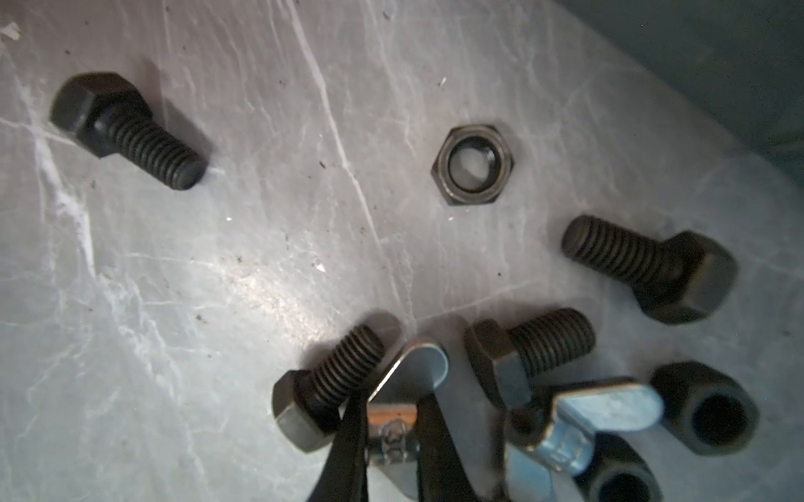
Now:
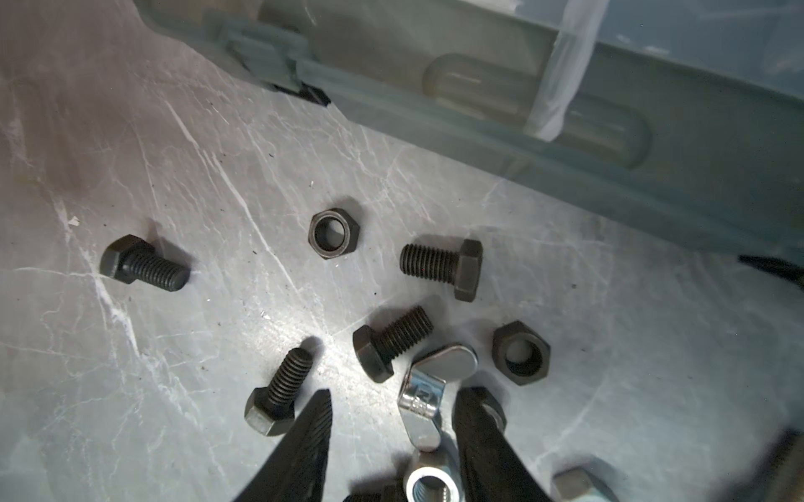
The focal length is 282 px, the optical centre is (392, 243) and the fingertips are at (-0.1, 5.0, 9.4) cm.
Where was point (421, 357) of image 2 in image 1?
[568, 385]
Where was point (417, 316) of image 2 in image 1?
[576, 324]
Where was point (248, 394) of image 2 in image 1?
[274, 377]
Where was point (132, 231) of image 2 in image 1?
[119, 72]
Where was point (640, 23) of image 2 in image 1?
out of view
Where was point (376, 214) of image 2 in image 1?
[533, 157]
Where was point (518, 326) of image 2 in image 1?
[714, 373]
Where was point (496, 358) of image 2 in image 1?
[675, 409]
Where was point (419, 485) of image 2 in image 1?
out of view
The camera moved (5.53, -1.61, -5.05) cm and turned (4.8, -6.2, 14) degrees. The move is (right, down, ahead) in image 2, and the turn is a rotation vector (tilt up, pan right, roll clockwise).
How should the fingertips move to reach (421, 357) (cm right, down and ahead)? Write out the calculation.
In image 1: (568, 385)
Lens distortion: small
With the camera's turn undone = (568, 385) rotated by (-4.8, 6.2, -14) degrees = (660, 372)
Parallax in x = 660 - 421 = 239 px
Pixels from centre = 660 - 392 = 268 px
Depth = (focal length * move right - pixels from centre * move ahead) / parallax = (282 * 5.53 - 268 * (-5.05)) / 239 = (1559.46 - (-1353.4)) / 239 = 2912.86 / 239 = 12.2 cm
Right of the camera: about 1.3 cm
Down from the camera: about 4.6 cm
From the fingertips = (right, down, depth) - fingertips = (1.3, 4.6, 12.2) - (-0.1, 5.0, 9.4) = (1.4, -0.4, 2.8) cm
Between the fingers? no
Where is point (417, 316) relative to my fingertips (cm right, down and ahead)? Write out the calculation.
In image 1: (576, 324)
Lens distortion: small
With the camera's turn undone = (576, 324) rotated by (-4.8, 6.2, -14) degrees = (647, 302)
Parallax in x = 647 - 417 = 230 px
Pixels from centre = 647 - 392 = 255 px
Depth = (focal length * move right - pixels from centre * move ahead) / parallax = (282 * 5.53 - 255 * (-5.05)) / 230 = (1559.46 - (-1287.75)) / 230 = 2847.21 / 230 = 12.4 cm
Right of the camera: about 1.1 cm
Down from the camera: about 3.0 cm
From the fingertips = (right, down, depth) - fingertips = (1.1, 3.0, 12.4) - (-0.1, 5.0, 9.4) = (1.2, -2.0, 3.0) cm
Between the fingers? no
